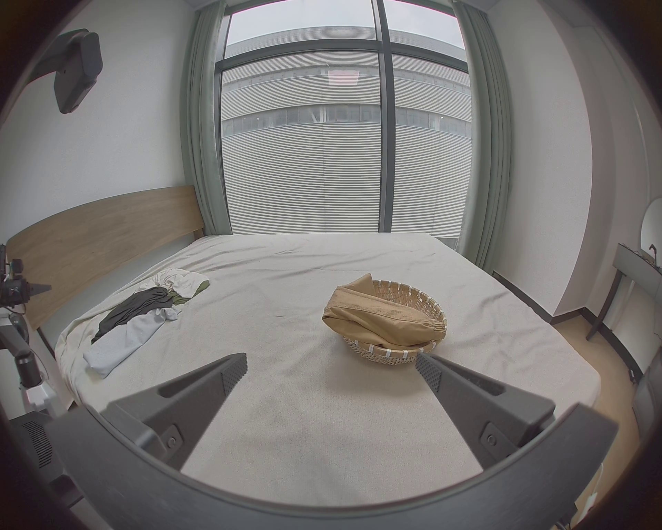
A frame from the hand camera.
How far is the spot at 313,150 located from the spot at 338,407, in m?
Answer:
approx. 1.561 m
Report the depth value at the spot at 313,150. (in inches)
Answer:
approx. 50.5 in
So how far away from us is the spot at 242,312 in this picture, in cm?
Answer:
approx. 52.5 cm
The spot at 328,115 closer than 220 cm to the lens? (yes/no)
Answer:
yes
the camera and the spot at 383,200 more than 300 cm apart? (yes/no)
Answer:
no
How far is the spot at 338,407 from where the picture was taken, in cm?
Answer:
approx. 27.0 cm
